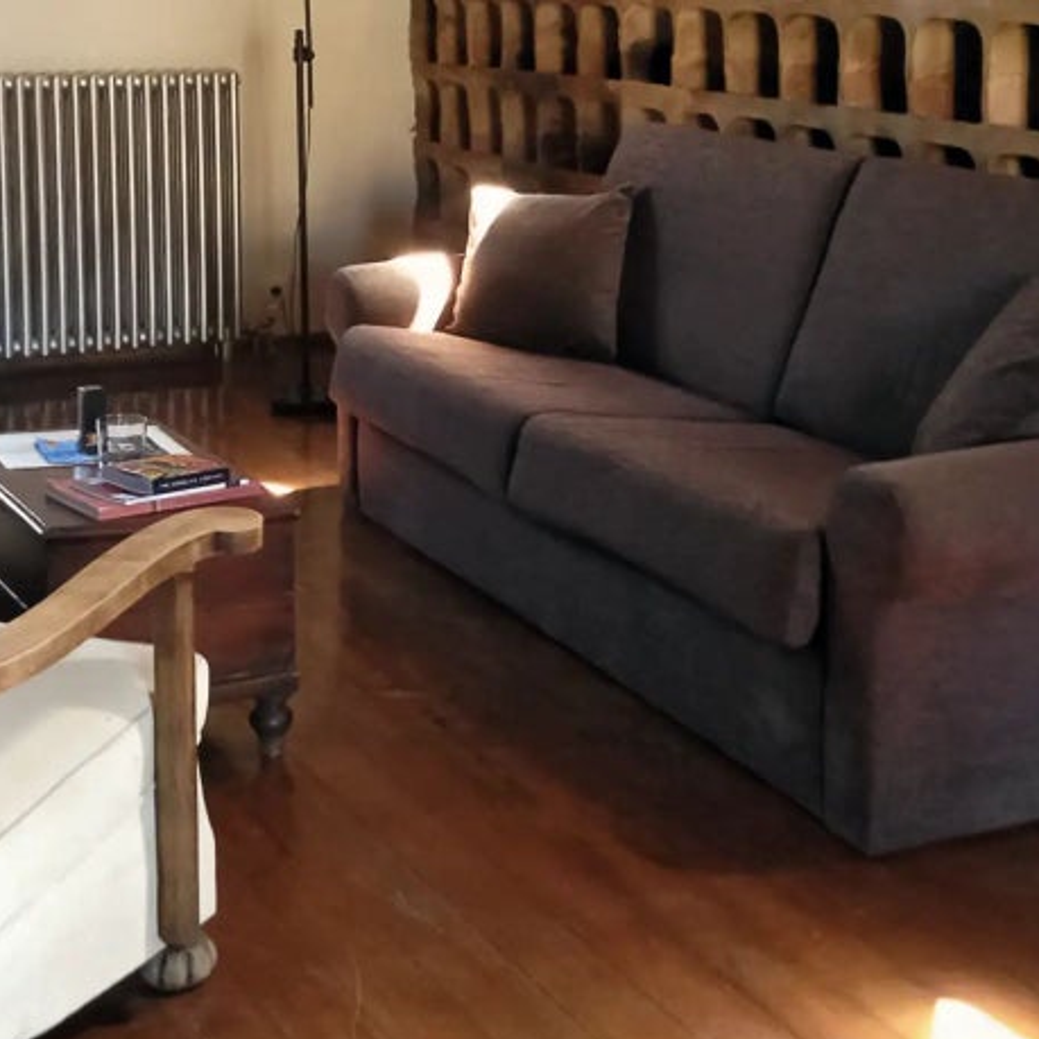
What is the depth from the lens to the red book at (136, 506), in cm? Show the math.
Edge pixels: (47, 494), (270, 494)
Actual size parallel to the image plane ≈ 36.3 cm
Size in pixels = 270 − 47 = 223 px
Focal length ≈ 2260 px
Distance = focal length × actual size ÷ size in pixels = 2260 × 36.3 ÷ 223 = 367.9 cm
